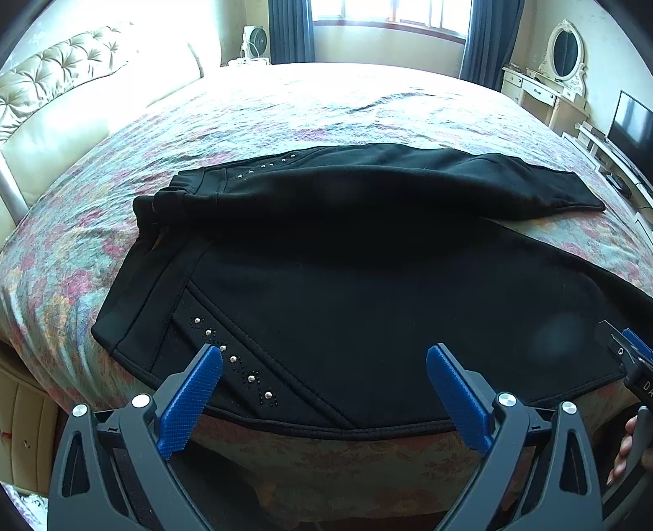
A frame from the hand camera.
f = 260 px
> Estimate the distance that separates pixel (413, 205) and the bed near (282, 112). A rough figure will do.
42 centimeters.
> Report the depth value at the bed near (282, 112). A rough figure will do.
50 centimeters.
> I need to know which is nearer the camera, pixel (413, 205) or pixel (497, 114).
Pixel (413, 205).
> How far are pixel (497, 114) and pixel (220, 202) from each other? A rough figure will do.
96 centimeters.
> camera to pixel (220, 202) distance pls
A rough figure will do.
23 centimeters.
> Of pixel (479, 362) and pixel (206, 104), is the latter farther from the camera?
Yep.
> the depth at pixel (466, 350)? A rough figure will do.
16 centimeters.
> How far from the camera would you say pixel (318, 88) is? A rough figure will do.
64 centimeters.
